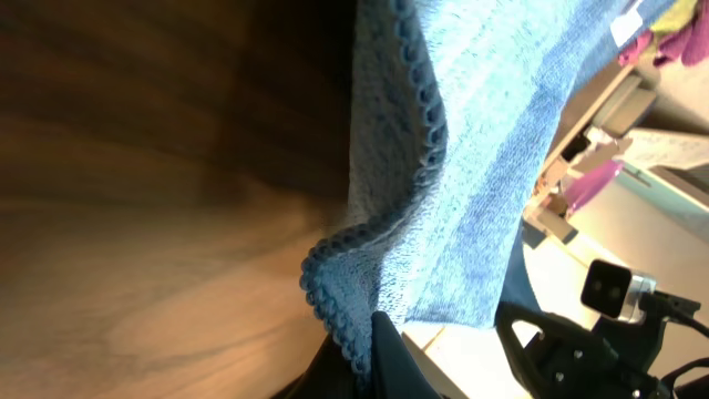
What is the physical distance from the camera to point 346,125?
9.9cm

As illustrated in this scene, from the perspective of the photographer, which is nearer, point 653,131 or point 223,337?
point 223,337

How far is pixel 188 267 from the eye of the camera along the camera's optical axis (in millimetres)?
89

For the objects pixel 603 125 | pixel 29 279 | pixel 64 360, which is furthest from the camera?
pixel 603 125

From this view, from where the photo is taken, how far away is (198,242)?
0.277ft

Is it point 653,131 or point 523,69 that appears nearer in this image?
point 523,69

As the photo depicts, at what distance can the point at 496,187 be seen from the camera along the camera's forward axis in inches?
6.72

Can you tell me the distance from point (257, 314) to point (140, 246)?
0.279 ft

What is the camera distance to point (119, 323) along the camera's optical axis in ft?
0.27

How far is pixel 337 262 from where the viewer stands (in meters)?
0.08

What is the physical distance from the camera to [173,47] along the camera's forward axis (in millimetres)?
49

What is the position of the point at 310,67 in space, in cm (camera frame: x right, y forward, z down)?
(-0.9, 7.3, -2.7)

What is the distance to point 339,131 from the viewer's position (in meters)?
0.10

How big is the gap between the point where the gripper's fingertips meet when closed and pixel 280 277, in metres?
0.05

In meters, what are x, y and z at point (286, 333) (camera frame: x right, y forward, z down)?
(-0.040, 0.203, 0.075)

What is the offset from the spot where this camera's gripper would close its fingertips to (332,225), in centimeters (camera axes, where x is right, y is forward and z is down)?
(-0.9, 4.7, -2.4)

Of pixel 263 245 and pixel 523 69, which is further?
pixel 523 69

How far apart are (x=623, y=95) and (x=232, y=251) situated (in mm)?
1355

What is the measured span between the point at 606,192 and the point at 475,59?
3.13 metres

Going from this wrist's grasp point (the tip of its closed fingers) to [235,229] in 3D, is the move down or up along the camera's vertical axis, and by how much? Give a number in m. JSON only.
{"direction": "up", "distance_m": 0.026}

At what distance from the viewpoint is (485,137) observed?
153 mm

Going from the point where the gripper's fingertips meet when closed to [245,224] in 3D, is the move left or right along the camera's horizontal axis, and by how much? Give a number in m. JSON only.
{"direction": "left", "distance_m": 0.028}

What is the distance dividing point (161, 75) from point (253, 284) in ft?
0.28

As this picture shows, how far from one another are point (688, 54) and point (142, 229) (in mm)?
635

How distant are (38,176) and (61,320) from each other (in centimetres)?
3.7

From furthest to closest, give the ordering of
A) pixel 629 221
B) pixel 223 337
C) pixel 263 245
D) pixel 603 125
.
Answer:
pixel 629 221 > pixel 603 125 > pixel 223 337 > pixel 263 245

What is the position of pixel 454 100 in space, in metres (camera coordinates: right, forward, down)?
(0.033, 0.123, -0.034)
